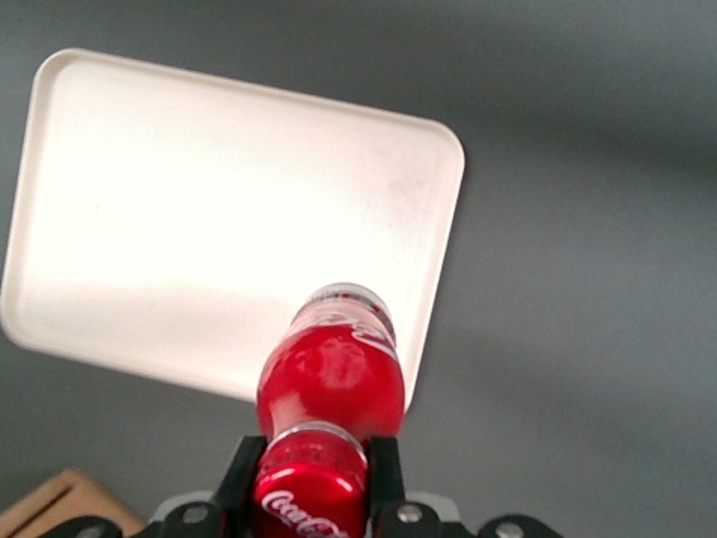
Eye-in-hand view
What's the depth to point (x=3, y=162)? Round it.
Point (x=3, y=162) sits about 0.52 metres away.
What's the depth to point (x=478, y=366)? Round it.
Point (x=478, y=366) sits about 0.51 metres away.
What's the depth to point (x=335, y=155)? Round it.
Point (x=335, y=155) sits about 0.50 metres away.
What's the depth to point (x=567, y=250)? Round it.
Point (x=567, y=250) sits about 0.50 metres away.
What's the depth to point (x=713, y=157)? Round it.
Point (x=713, y=157) sits about 0.49 metres away.
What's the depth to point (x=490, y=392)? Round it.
Point (x=490, y=392) sits about 0.52 metres away.
